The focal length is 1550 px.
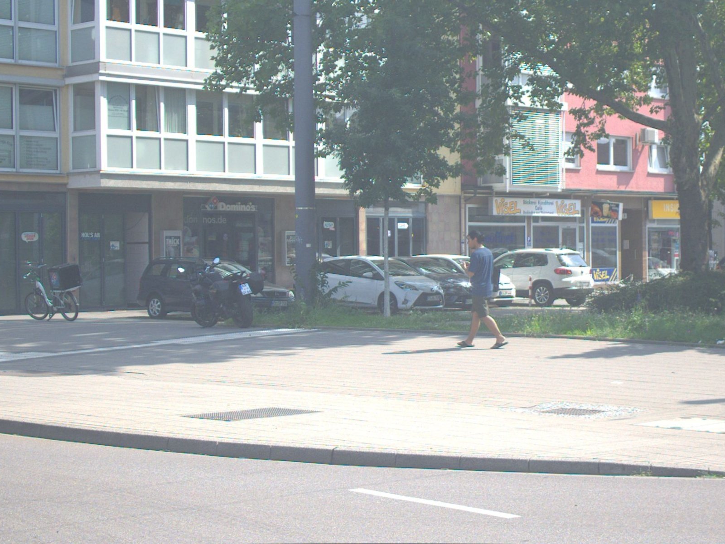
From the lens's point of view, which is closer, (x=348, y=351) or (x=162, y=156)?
(x=348, y=351)

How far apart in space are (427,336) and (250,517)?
14748 mm

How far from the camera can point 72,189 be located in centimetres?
3971

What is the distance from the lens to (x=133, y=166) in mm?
39258

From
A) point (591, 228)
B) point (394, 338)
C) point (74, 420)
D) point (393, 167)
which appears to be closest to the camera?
point (74, 420)

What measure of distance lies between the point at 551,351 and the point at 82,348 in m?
7.06

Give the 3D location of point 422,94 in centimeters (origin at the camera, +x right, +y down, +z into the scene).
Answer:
(123, -362, 3195)

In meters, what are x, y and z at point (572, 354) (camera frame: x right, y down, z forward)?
(2.72, 1.07, 20.11)

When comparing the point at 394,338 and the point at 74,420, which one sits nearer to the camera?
the point at 74,420

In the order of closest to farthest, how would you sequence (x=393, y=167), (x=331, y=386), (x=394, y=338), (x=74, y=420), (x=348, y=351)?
(x=74, y=420) < (x=331, y=386) < (x=348, y=351) < (x=394, y=338) < (x=393, y=167)

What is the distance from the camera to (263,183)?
4241 centimetres

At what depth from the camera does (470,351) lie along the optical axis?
69.4 ft

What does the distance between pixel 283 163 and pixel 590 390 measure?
27279mm

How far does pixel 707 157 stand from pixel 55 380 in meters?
21.1

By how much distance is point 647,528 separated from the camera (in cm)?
853

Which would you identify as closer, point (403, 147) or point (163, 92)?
point (403, 147)

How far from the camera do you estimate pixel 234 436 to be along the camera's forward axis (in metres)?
12.2

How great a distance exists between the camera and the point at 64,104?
39562 millimetres

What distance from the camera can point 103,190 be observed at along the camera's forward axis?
40.6 meters

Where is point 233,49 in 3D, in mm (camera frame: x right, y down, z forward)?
(-2781, -4756, 33366)

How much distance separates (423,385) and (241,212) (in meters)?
28.4

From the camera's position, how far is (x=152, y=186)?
4142cm

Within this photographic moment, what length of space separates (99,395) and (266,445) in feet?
14.0
